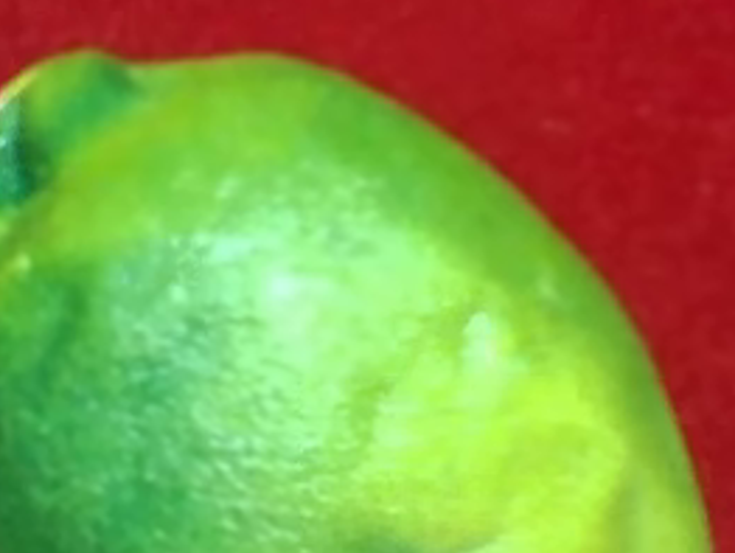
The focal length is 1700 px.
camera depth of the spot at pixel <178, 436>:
0.134 m.
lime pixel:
<304, 439>
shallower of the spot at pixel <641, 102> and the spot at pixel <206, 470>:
The spot at pixel <206, 470>.
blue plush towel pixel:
Not found.
